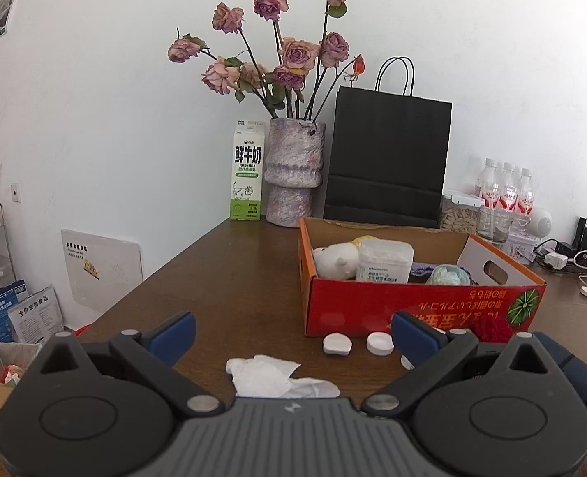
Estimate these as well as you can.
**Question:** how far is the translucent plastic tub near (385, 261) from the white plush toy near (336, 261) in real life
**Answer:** 3.3 in

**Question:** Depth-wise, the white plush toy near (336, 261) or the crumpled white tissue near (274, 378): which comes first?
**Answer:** the crumpled white tissue

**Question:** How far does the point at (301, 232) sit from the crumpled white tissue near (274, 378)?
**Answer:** 9.3 in

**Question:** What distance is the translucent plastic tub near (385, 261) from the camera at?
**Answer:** 13.9 in

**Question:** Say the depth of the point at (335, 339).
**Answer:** 11.7 in

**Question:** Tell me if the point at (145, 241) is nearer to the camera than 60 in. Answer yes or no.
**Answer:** yes

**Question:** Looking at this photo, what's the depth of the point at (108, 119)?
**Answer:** 32.0 in

